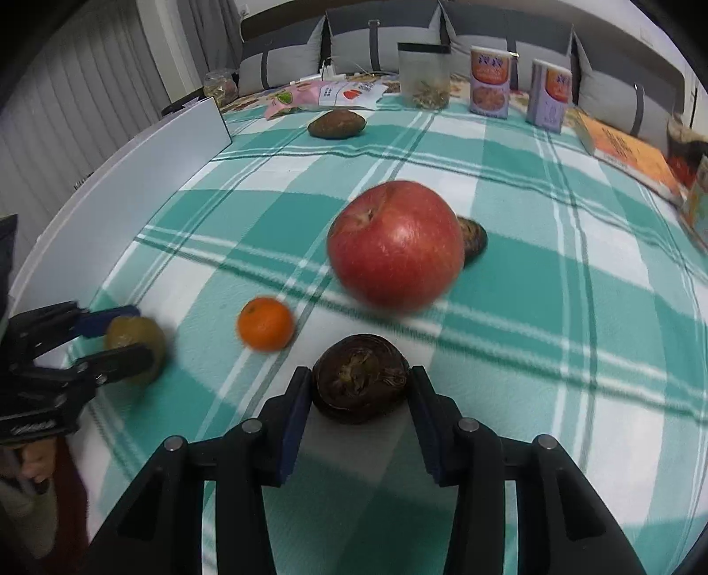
Of the two, the small dark brown chestnut-like fruit at (359, 377) and the surface at (278, 86), which is closest to the camera?
(A) the small dark brown chestnut-like fruit at (359, 377)
(B) the surface at (278, 86)
Answer: (A)
What's the depth of the surface at (460, 139) in this frame?
(A) 27 cm
(B) 46 cm
Answer: (A)
what depth is the surface at (423, 199) at
(A) 22 cm
(B) 11 cm
Answer: (B)
How far away from the viewer does the surface at (435, 188) sit?
(A) 43 cm
(B) 88 cm
(C) 178 cm
(D) 21 cm
Answer: (D)
distance camera the surface at (450, 502)
(A) 36 cm
(B) 9 cm
(C) 18 cm
Answer: (B)
how far away is the surface at (574, 423) from the camera in this shot
(A) 5 cm
(B) 2 cm
(C) 10 cm
(D) 1 cm
Answer: (C)
In this picture, how far from the camera is the surface at (405, 245)?
(A) 11 cm
(B) 20 cm
Answer: (A)
Estimate how far the small dark brown chestnut-like fruit at (359, 377) lies from the surface at (460, 139) in the physical scene.
(A) 46 cm
(B) 30 cm
Answer: (B)
